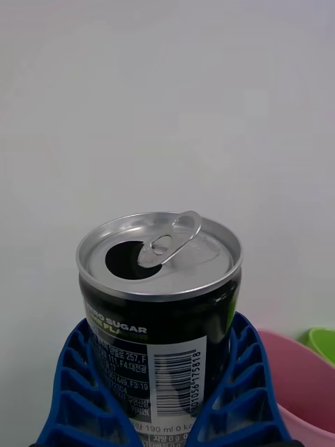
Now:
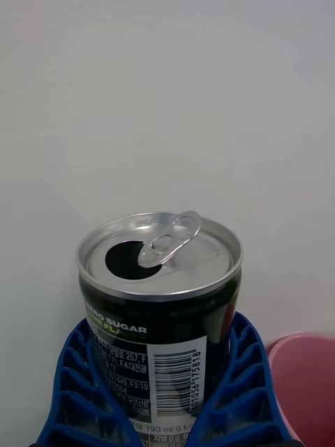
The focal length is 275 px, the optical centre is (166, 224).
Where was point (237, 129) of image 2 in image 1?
[231, 173]
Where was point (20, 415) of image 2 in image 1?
[58, 352]
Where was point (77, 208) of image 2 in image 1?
[135, 203]
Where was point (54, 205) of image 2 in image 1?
[124, 199]
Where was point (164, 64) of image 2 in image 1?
[197, 132]
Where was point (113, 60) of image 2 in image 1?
[173, 126]
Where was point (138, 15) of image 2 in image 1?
[189, 107]
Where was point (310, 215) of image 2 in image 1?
[271, 236]
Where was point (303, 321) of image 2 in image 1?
[263, 320]
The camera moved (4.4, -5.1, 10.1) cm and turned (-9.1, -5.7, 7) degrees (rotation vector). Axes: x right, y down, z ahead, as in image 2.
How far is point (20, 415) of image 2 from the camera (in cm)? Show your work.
Match in image 1: (58, 352)
Lens distortion: small
Corrected for the turn = (58, 352) rotated by (9.1, 5.7, -7) degrees = (106, 309)
Parallax in y = 309 - 415 = -106 px
Pixels from centre = 309 - 224 = 85 px
Depth = (focal length * move down - pixels from centre * move ahead) / parallax = (275 * (-5.1) - 85 * 10.1) / (-106) = (-1402.5 - 858.5) / (-106) = -2261 / (-106) = 21.3 cm
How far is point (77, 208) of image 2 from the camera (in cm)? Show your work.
Match in image 1: (135, 203)
Lens distortion: small
Corrected for the turn = (135, 203) rotated by (9.1, 5.7, -7) degrees = (157, 161)
Parallax in x = 157 - 77 = 80 px
Pixels from centre = 157 - 166 = -9 px
Depth = (focal length * move right - pixels from centre * move ahead) / parallax = (275 * 4.4 - (-9) * 10.1) / 80 = (1210 - (-90.9)) / 80 = 1300.9 / 80 = 16.3 cm
